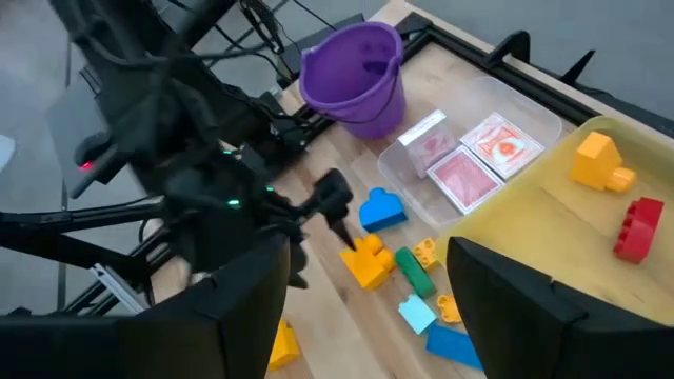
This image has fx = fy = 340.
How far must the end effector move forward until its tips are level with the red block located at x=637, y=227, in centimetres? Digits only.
22.0
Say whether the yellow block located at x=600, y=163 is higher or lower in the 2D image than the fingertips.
higher
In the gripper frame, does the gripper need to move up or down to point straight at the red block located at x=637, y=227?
down
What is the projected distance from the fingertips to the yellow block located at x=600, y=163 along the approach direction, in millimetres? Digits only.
270
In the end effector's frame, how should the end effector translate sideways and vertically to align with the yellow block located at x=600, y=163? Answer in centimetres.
28.3 to the right, then 4.8 down
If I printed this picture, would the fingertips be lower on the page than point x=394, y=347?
no
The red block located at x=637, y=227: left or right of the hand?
right
